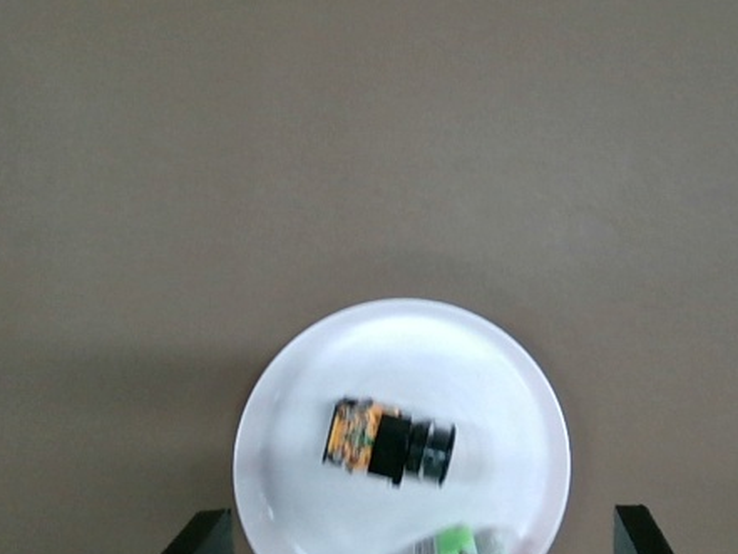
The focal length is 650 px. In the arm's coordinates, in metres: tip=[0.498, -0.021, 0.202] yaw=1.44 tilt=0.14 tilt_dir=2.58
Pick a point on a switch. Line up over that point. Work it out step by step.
Switch: at (387, 444)
Going straight down, the gripper lands at: (423, 392)
Gap right in the image ≈ -0.019 m
Gap up in the image ≈ -0.022 m
Image right, in the arm's axes = (cos(yaw), sin(yaw)) = (cos(1.44), sin(1.44)) = (0.130, 0.991)
Image up, in the arm's axes = (-sin(yaw), cos(yaw)) = (-0.991, 0.130)
Move = gap right * image right + gap up * image up = -0.019 * (0.130, 0.991) + (-0.022) * (-0.991, 0.130) = (0.019, -0.022) m
New position = tip + move = (0.498, -0.021) + (0.019, -0.022) = (0.517, -0.043) m
Length of the move = sqrt(0.019^2 + (-0.022)^2) = 0.029 m
Lined up already (within 0.02 m)? 0.029 >= 0.02, so no
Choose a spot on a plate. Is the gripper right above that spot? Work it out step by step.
Plate: at (287, 518)
Going straight down, the gripper lands at: (423, 392)
Gap right in the image ≈ -0.078 m
Gap up in the image ≈ -0.069 m
Image right, in the arm's axes = (cos(yaw), sin(yaw)) = (cos(1.44), sin(1.44)) = (0.130, 0.991)
Image up, in the arm's axes = (-sin(yaw), cos(yaw)) = (-0.991, 0.130)
Move = gap right * image right + gap up * image up = -0.078 * (0.130, 0.991) + (-0.069) * (-0.991, 0.130) = (0.058, -0.086) m
New position = tip + move = (0.498, -0.021) + (0.058, -0.086) = (0.556, -0.107) m
Length of the move = sqrt(0.058^2 + (-0.086)^2) = 0.104 m
Lined up (within 0.02 m)? 0.104 >= 0.02, so no
